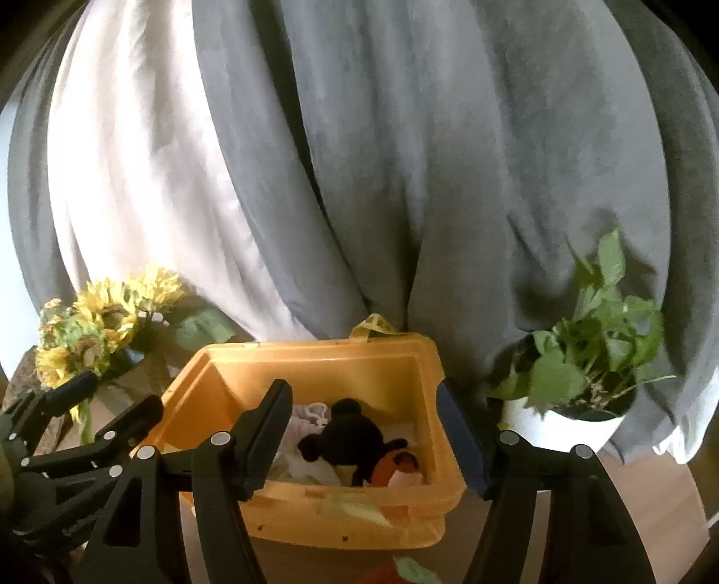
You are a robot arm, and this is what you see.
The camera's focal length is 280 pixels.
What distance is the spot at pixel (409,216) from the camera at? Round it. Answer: About 31 centimeters
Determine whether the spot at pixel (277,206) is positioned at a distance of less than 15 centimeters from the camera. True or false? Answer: False
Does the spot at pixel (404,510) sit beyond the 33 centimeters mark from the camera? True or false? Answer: False
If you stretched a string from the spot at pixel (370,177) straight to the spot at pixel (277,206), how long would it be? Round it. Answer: About 10 centimeters
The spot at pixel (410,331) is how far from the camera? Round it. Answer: About 34 centimeters
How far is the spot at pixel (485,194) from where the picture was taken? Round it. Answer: About 21 centimeters
